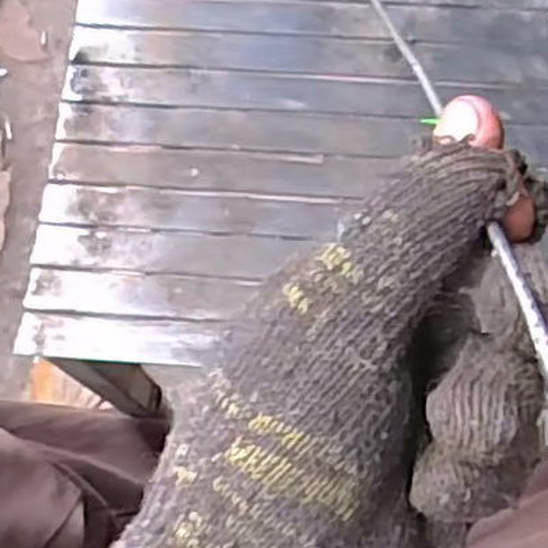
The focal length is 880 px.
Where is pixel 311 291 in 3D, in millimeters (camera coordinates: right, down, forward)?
(9, 4, 196)

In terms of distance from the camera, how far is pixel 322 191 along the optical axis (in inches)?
19.55

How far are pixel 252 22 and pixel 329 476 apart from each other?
1.326 feet

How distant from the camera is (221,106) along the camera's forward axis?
1.724 feet

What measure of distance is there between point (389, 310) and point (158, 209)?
0.323 meters

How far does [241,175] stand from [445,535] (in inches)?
12.51

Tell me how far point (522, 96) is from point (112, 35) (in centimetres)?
24.5

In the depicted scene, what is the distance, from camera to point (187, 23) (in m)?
0.544

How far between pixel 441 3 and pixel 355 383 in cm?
39.3

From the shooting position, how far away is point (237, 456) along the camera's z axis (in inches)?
7.48

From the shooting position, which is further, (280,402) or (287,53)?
(287,53)

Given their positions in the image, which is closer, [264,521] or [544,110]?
[264,521]

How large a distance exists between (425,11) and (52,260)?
10.24 inches

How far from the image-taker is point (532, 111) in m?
0.495

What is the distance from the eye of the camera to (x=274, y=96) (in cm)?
52.4

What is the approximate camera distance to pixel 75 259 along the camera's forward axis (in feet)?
1.618

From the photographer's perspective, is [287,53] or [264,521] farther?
[287,53]

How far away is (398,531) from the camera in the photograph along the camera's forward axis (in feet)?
0.684

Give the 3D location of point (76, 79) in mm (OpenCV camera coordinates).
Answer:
(-115, -114, 527)

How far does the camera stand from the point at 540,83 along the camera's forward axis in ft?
1.643

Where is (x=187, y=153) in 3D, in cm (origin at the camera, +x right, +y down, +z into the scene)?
(-5.0, -7.0, 51.6)
